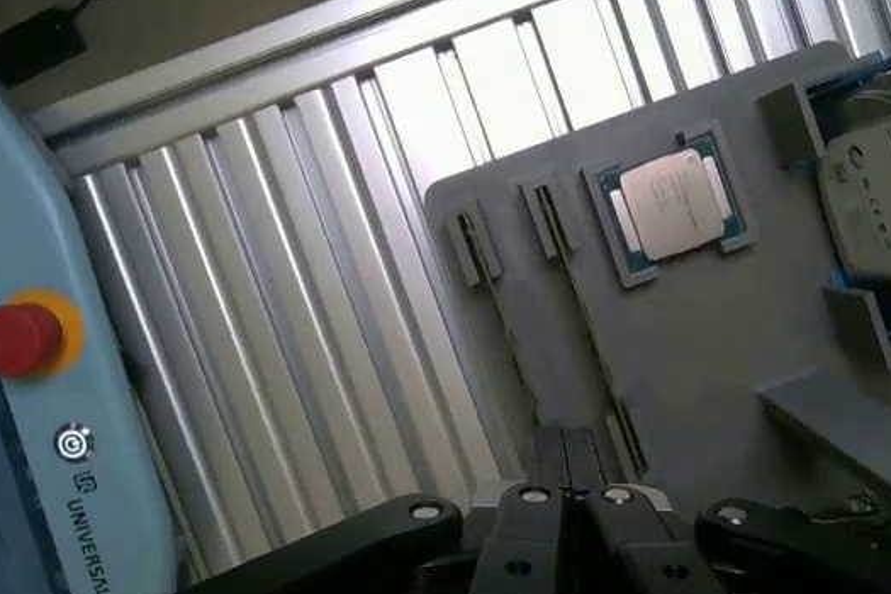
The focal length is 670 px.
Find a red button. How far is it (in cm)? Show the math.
Pixel: (16, 336)
Opposite edges: (17, 304), (17, 377)
Size in the image = 377 - 304 = 73 px
Physical size ~ 2.9 cm
Depth = focal length * physical size / size in the image = 670 * 2.9 / 73 = 26.6 cm
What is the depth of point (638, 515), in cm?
10.7
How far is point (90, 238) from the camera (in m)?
0.323
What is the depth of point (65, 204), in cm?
28.6
